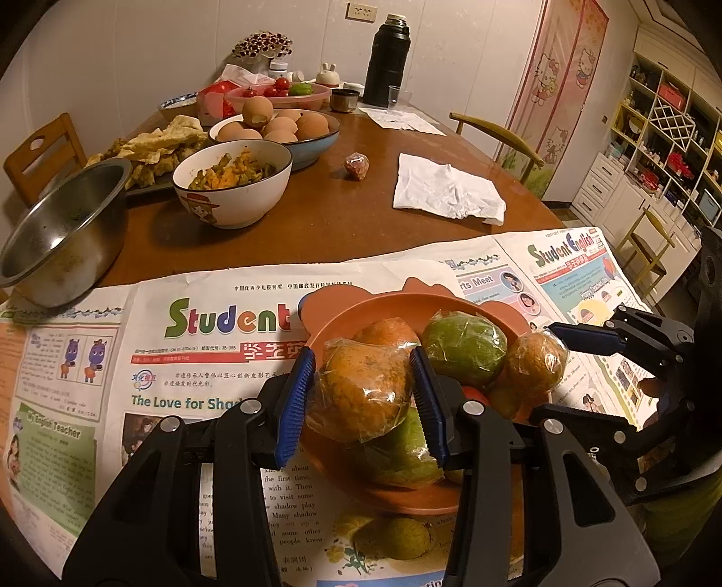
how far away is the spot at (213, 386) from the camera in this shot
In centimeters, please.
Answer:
about 14.2 centimeters
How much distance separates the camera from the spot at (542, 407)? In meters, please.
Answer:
about 0.102 meters
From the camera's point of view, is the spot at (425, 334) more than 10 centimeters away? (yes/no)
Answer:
yes
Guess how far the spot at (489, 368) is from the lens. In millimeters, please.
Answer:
about 139 millimeters
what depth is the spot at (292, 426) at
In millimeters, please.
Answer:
about 79 millimeters
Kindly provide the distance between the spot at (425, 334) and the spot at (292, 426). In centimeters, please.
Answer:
about 10.3 centimeters
